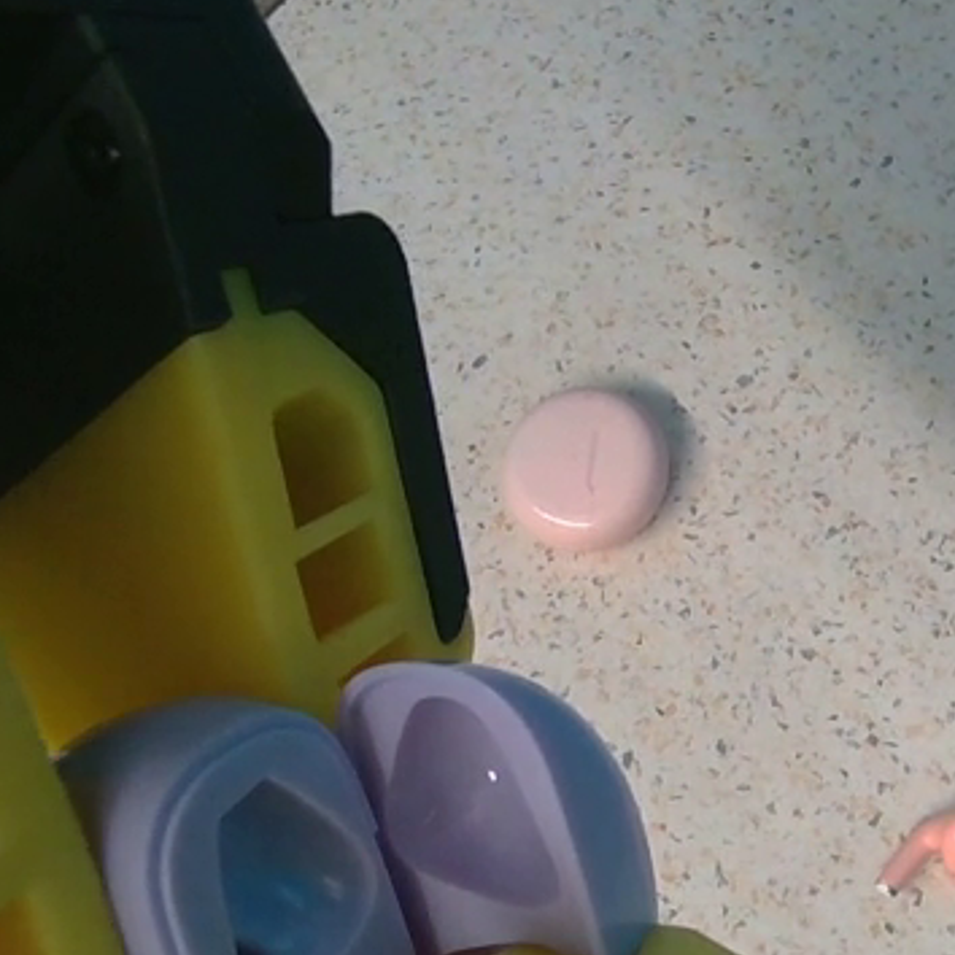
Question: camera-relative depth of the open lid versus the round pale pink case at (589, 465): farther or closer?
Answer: Closer

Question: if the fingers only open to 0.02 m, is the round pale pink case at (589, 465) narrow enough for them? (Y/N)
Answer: N

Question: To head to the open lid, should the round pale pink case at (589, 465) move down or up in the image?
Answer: Down

